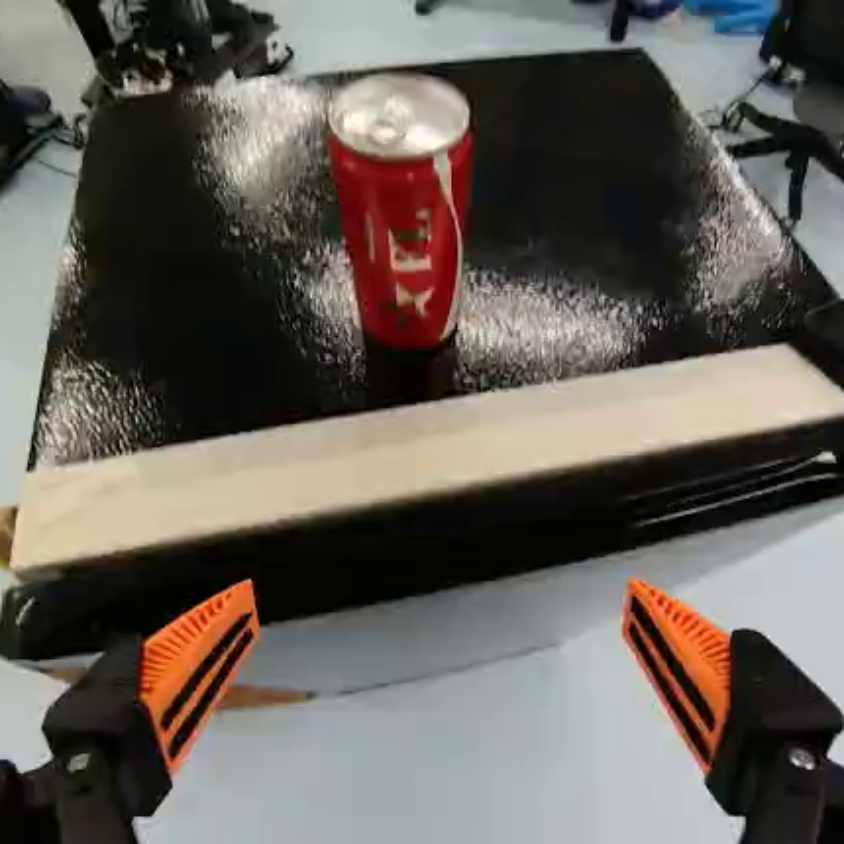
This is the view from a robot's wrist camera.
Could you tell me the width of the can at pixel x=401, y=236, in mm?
56 millimeters
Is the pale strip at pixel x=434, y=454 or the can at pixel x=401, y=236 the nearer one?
the can
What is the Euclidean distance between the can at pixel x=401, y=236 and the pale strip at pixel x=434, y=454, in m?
0.098 meters
